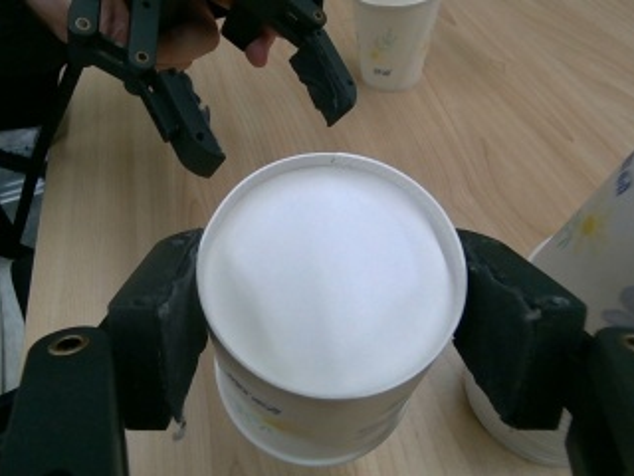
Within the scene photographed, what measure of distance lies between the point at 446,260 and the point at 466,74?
1.154ft

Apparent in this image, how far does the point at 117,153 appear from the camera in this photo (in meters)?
0.37

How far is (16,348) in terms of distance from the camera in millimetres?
296

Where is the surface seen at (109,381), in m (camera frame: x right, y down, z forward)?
(-0.028, 0.020, 0.057)

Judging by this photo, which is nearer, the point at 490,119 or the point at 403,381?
the point at 403,381

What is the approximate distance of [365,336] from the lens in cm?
7.3

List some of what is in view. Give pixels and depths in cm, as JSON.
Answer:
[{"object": "held cup", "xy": [331, 298], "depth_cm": 7.6}]

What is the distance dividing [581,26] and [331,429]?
1.521 feet

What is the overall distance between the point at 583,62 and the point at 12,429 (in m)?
0.45

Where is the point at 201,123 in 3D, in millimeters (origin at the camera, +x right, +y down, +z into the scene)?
(-44, -43, 159)

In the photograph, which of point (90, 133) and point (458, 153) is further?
point (90, 133)

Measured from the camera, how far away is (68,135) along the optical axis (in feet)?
1.27

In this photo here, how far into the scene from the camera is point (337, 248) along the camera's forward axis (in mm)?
80

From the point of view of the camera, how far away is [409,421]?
22.6 centimetres

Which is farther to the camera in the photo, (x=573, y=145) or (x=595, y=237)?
(x=573, y=145)

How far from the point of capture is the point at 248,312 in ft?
0.24

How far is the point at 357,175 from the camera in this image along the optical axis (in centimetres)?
8.8
